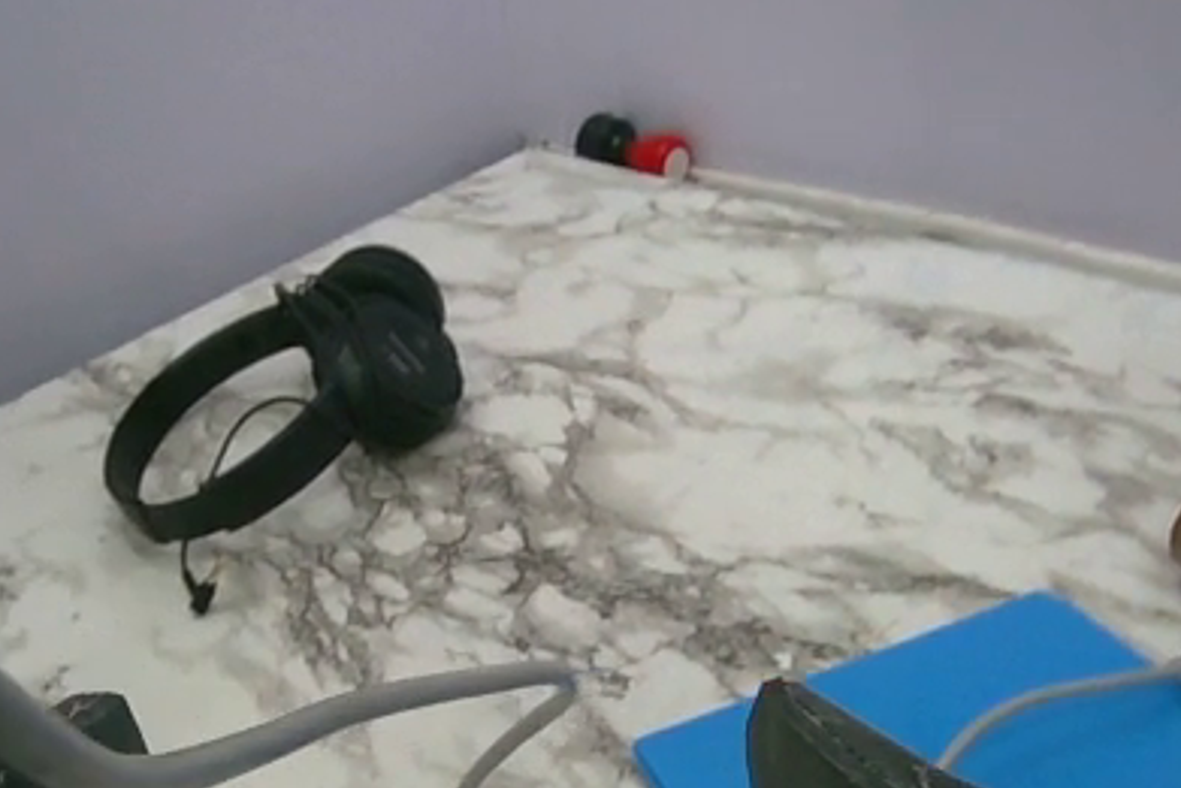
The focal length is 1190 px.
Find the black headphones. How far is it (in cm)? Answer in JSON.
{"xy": [363, 318], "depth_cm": 53.5}
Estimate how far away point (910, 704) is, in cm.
37.5
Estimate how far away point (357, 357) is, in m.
0.518
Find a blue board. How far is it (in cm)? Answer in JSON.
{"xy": [1149, 771], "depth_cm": 33.3}
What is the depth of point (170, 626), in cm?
48.2
